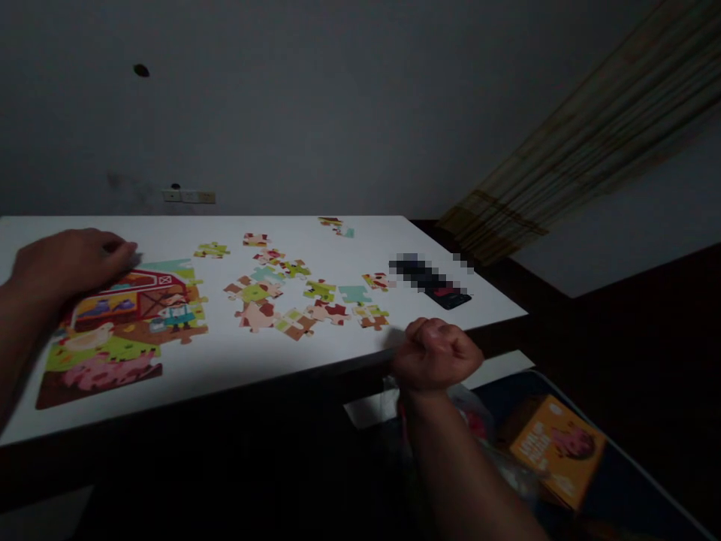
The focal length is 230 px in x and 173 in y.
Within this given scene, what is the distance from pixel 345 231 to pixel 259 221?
213 mm

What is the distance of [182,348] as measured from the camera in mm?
245

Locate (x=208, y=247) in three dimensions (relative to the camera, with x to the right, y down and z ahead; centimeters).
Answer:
(-28.3, -5.7, 38.3)

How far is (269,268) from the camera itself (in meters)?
0.395

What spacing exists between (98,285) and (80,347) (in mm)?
103

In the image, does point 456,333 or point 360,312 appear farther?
point 360,312

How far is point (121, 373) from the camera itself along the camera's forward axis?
202 mm

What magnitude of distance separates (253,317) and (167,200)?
1.238 meters

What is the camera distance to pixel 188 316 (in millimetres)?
275

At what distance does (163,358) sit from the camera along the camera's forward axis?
0.229 metres

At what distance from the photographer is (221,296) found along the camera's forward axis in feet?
1.038

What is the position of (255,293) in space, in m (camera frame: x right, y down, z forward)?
(-0.166, 0.048, 0.341)

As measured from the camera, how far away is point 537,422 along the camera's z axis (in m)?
0.635

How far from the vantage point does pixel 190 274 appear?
0.324 meters

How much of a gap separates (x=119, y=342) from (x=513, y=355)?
980mm

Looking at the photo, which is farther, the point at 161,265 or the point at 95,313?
the point at 161,265

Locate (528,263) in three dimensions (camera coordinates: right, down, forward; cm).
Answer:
(115.2, -7.0, 196.7)

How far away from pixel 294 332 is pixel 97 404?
22.0 cm

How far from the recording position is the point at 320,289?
15.66 inches

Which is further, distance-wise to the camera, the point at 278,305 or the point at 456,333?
the point at 278,305

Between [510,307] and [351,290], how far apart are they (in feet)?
1.078
